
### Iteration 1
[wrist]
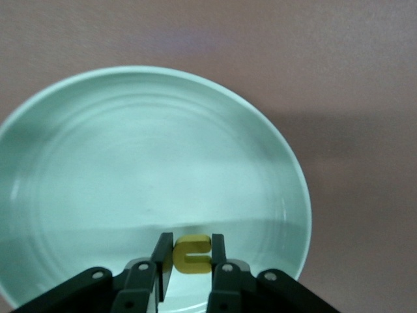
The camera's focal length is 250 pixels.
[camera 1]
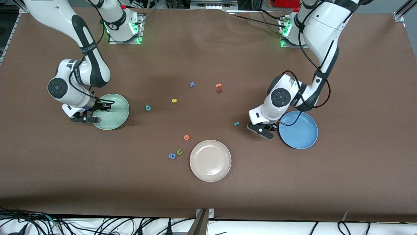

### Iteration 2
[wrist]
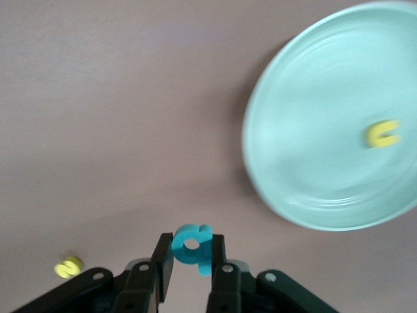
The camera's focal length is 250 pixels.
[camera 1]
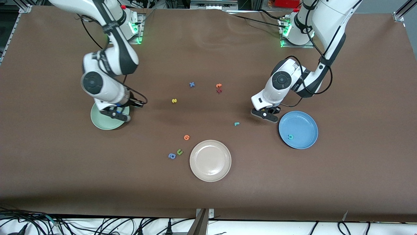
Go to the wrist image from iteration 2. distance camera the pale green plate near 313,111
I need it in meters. roughly 0.232 metres
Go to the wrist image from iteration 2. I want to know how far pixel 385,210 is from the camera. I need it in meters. roughly 0.250 metres
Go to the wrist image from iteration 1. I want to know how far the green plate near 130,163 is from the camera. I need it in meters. roughly 0.160 metres
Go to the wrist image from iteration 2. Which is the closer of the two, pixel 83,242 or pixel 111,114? pixel 111,114
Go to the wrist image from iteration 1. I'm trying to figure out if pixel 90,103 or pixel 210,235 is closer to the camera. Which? pixel 90,103
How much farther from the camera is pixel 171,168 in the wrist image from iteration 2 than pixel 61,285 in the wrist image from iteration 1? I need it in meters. 0.146 metres
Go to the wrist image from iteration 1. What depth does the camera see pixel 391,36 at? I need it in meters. roughly 0.149 metres
